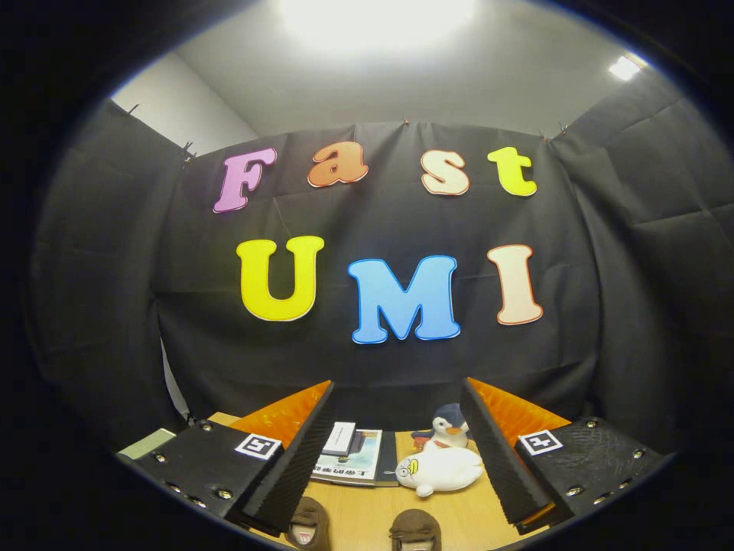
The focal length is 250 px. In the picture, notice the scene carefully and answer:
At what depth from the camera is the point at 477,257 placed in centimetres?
78.0

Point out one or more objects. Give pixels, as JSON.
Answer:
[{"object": "tabletop", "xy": [465, 517]}]

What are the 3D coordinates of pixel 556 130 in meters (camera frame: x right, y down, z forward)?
(0.996, -0.956, 0.849)

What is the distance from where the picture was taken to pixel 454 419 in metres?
0.45

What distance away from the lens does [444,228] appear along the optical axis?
2.666 feet

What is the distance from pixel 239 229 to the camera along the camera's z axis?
35.11 inches

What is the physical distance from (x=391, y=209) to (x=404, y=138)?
0.42 m

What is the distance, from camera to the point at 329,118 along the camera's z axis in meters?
1.58

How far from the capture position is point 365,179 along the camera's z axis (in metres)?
0.88

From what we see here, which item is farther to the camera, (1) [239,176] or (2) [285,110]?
(2) [285,110]

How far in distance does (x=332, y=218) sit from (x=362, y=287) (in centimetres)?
29.8

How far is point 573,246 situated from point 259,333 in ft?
3.96

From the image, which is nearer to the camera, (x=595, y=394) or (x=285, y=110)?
(x=595, y=394)

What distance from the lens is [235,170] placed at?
3.146ft

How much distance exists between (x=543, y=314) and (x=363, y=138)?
107.6cm

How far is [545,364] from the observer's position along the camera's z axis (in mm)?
650

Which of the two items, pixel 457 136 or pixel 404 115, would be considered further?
pixel 404 115

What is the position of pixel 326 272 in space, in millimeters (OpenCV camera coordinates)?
(-134, -14, 828)
